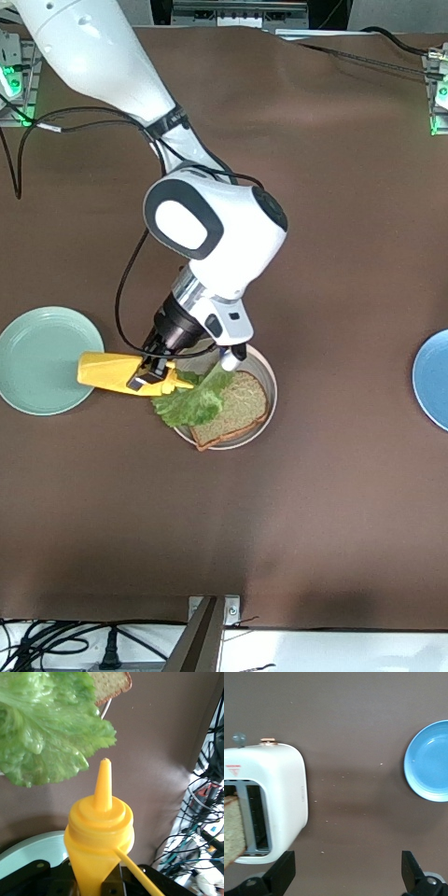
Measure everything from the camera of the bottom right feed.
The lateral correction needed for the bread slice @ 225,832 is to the left.
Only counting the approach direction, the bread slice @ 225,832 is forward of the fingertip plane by 12.8 centimeters.
